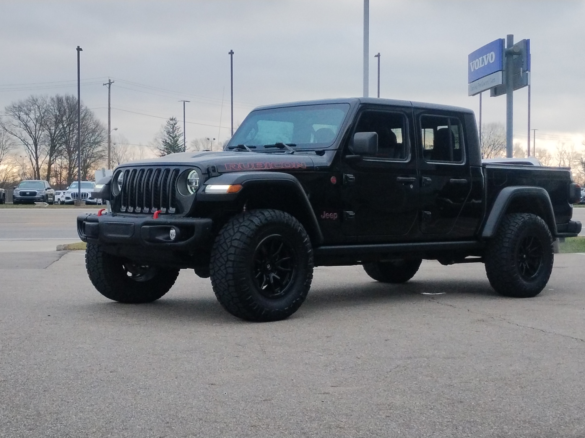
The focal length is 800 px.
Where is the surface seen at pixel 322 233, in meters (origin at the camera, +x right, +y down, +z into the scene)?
(0.26, 0.13, 7.03)

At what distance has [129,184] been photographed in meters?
6.94

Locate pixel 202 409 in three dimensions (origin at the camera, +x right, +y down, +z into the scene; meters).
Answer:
(-0.45, 0.96, 4.00)

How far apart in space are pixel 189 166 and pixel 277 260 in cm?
106

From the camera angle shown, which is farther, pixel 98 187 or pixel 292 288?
pixel 98 187

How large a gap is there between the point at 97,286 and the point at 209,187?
6.55ft

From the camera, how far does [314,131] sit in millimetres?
7400

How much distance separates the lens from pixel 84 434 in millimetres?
3625

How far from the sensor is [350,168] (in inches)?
281

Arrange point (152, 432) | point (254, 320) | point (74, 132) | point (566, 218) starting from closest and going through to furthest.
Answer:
point (152, 432) < point (254, 320) < point (566, 218) < point (74, 132)

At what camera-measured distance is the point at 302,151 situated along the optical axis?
23.8 ft

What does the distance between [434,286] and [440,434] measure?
5.85m

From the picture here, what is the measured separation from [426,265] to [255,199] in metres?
6.05

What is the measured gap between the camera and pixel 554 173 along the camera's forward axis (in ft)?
29.6

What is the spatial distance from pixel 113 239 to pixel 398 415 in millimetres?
3505

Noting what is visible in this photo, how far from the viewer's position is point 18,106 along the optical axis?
7993 centimetres

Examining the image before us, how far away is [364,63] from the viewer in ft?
77.7

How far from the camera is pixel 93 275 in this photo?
7.58m

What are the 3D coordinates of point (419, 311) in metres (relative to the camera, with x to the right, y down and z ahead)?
(1.16, 0.85, 7.26)

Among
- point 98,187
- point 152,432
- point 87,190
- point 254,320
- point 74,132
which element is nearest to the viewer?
point 152,432

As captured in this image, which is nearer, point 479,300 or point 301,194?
point 301,194

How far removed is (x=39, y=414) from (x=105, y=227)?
303 cm

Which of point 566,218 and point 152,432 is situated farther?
point 566,218
